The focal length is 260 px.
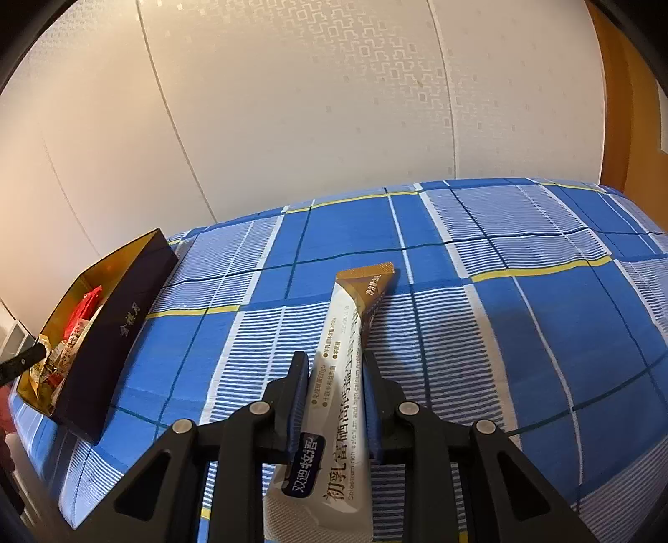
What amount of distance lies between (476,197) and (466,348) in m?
0.199

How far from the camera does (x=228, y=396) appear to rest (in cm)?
14.3

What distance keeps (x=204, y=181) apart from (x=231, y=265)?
0.197m

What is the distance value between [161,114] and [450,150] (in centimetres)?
43.6

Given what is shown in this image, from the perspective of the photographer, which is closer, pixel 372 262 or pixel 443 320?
pixel 443 320

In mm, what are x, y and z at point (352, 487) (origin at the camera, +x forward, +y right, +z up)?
(65, 6, -63)

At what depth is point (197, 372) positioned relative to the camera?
0.532 feet

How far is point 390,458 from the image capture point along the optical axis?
0.062 metres

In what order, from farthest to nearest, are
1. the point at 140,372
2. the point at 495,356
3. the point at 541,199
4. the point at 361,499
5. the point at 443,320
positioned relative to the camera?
the point at 541,199, the point at 140,372, the point at 443,320, the point at 495,356, the point at 361,499

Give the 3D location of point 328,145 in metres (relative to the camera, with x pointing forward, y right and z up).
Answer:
(0.308, -0.004, 0.199)

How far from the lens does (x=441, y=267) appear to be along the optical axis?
0.594 feet

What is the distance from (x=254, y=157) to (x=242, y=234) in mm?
123

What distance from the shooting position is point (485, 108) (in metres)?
0.242

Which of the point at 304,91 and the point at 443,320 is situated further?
the point at 304,91

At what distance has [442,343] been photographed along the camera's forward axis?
136 millimetres

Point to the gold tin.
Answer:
[105,318]

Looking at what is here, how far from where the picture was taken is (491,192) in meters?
0.244

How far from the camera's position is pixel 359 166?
32.8 cm
